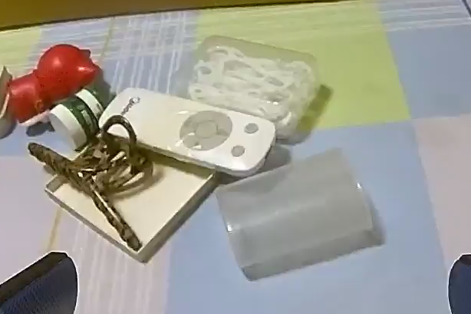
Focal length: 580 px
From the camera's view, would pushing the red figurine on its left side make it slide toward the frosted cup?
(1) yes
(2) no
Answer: (1) yes
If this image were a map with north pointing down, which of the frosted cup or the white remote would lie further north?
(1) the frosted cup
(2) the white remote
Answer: (1) the frosted cup
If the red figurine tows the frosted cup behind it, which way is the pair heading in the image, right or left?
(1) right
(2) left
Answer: (2) left
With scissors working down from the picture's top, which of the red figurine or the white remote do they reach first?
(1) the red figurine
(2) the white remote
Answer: (1) the red figurine
